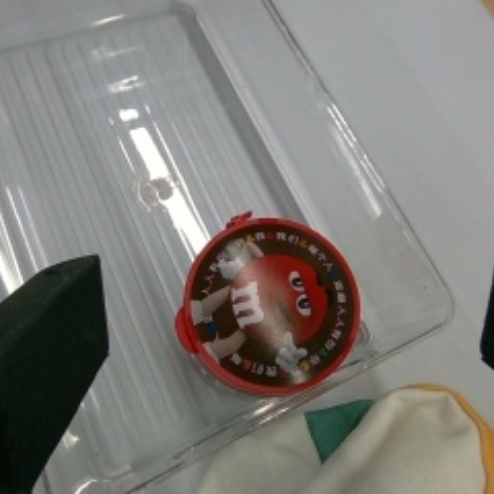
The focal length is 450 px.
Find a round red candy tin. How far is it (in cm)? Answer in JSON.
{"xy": [268, 320], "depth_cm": 15.4}
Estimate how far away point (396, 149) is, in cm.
29.1
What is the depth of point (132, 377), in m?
0.22
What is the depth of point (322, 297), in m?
0.16
